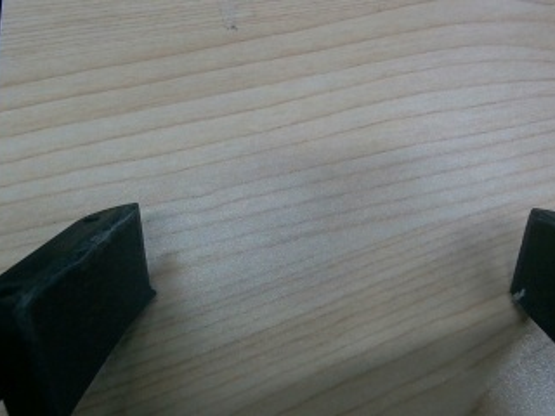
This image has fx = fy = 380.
From the camera's point of view, is pixel column 228, row 141 or pixel column 385, row 394 farther away?
Answer:
pixel column 228, row 141
Given pixel column 342, row 110 and pixel column 266, row 252, return the one farther from the camera.
Answer:
The more distant is pixel column 342, row 110.
Pixel column 266, row 200 is how far from the camera? No need to be exact.
Answer:
Depth: 12 cm.
